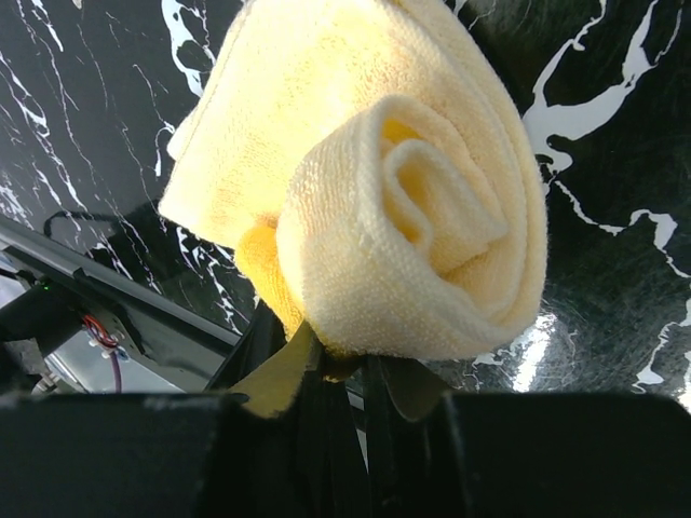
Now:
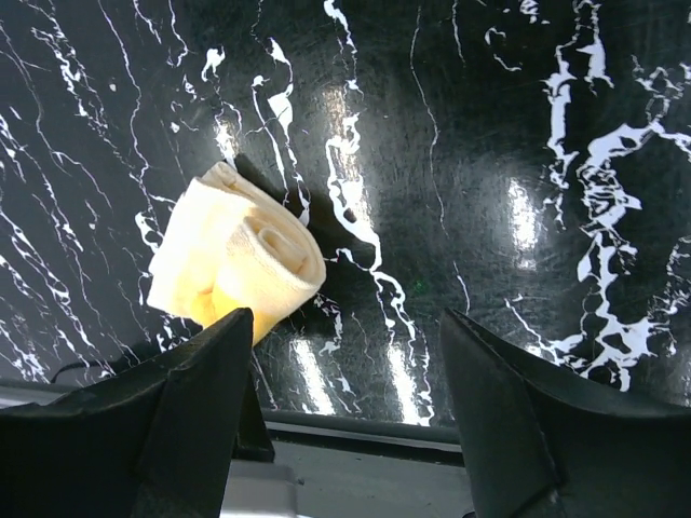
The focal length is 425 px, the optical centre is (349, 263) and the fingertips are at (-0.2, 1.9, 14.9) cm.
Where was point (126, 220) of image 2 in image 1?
[145, 5]
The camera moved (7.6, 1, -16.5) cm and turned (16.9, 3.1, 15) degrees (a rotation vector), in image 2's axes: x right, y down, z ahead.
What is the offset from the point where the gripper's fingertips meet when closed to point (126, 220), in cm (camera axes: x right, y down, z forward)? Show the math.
Same point in image 1: (145, 5)
Lens distortion: small
Without the rotation = (145, 5) rotated by (-16.9, -3.1, -15) degrees = (99, 205)
Parallax in x = 99 - 126 = -27 px
Pixels from centre = 99 - 349 = -250 px
Depth = (focal length × move right - pixels from centre × move ahead) / parallax = (425 × 7.6 - (-250) × (-16.5)) / (-27) = (3230 - 4125) / (-27) = -895 / (-27) = 33.1 cm
Right of the camera ≈ -17.6 cm
Down from the camera ≈ -3.4 cm
From the fingertips = (right, down, depth) - fingertips = (-17.6, -3.4, 33.1) - (-0.2, 1.9, 14.9) = (-17.4, -5.3, 18.2) cm
Between the fingers? no
